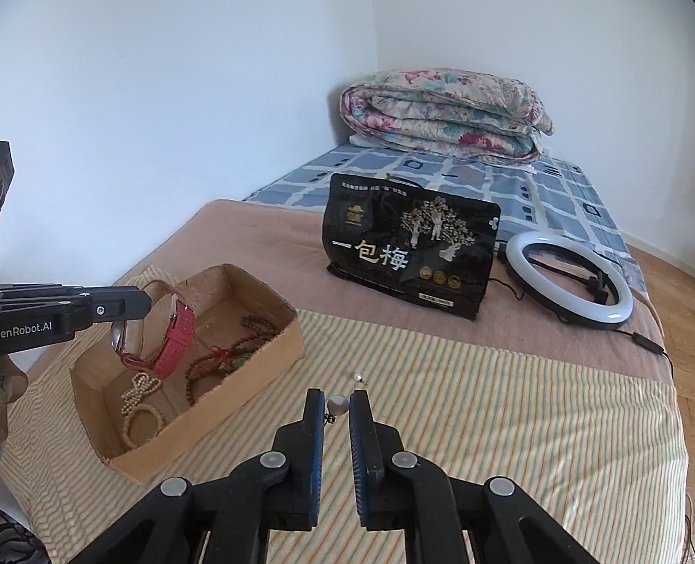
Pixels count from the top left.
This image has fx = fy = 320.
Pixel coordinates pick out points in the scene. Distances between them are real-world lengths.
the spot at 186,465 to the spot at 279,224 dist: 19.0 inches
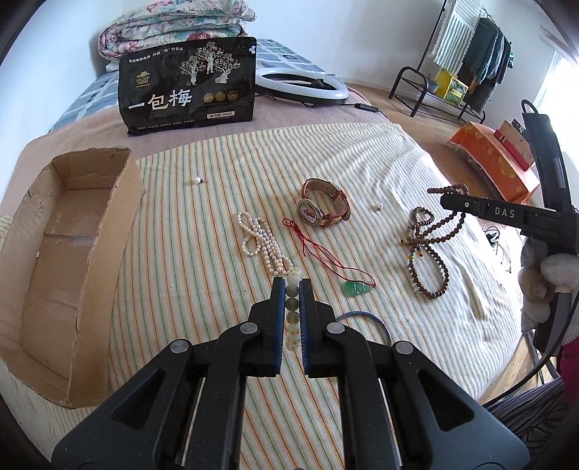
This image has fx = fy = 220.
the spot at 217,101 to the spot at 104,276 dist: 11.9 inches
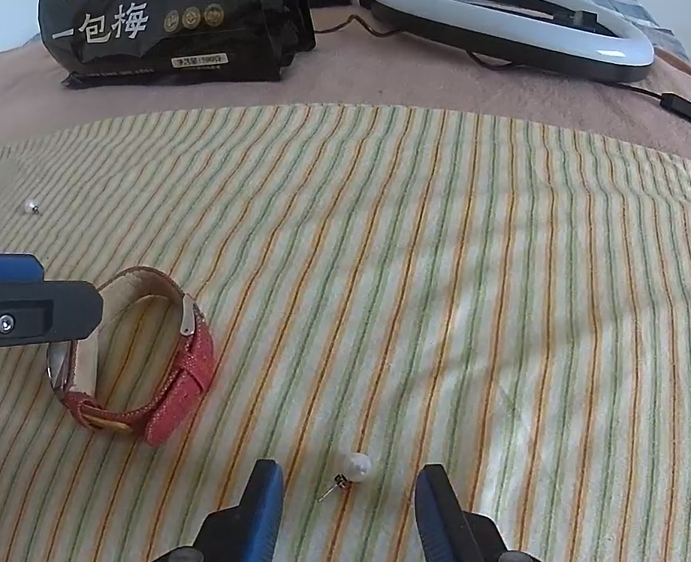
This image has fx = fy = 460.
the spot at 680,204 to the spot at 225,454 dist: 9.4 inches
